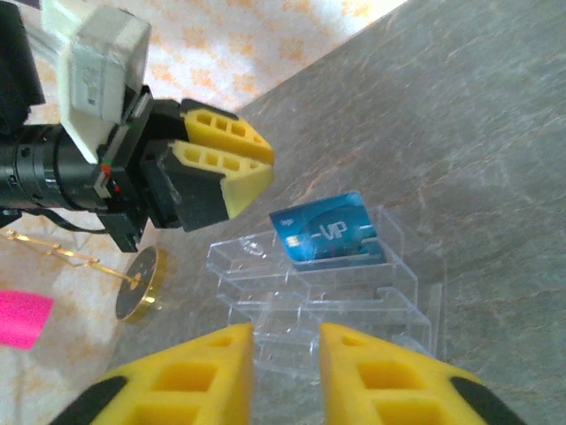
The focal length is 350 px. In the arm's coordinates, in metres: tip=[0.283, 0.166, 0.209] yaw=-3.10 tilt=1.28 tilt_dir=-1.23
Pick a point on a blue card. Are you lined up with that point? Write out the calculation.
Blue card: at (331, 227)
Where the gripper would land if lowered vertically: below the picture
Offset right in the picture ≈ -0.050 m
Offset up in the picture ≈ 0.117 m
Picture right, in the arm's axes = (cos(yaw), sin(yaw)) = (cos(-3.10), sin(-3.10)) = (-0.999, -0.042)
Picture up, in the arm's axes = (-sin(yaw), cos(yaw)) = (0.042, -0.999)
Move = offset right · picture right + offset up · picture up = -0.050 · (-0.999, -0.042) + 0.117 · (0.042, -0.999) = (0.055, -0.115) m
Target = tip + move = (0.283, 0.166) + (0.055, -0.115) = (0.338, 0.051) m
Distance to move = √(0.055² + (-0.115)²) = 0.127 m
Lined up (within 0.02 m)? 0.127 ≥ 0.02, so no
